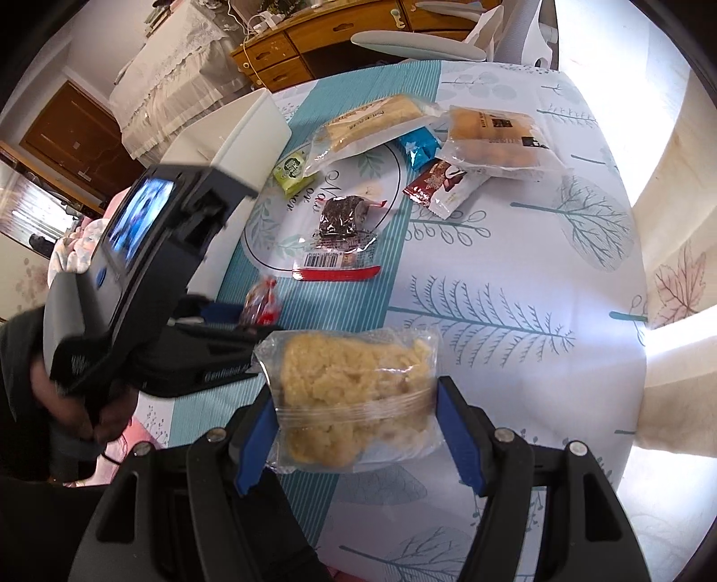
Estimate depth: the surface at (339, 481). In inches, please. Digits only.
7
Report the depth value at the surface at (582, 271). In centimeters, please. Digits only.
16
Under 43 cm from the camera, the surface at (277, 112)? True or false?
True
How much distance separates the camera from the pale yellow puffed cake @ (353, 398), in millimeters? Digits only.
104
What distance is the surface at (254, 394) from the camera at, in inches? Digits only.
9
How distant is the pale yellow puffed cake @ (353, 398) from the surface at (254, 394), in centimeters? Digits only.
17
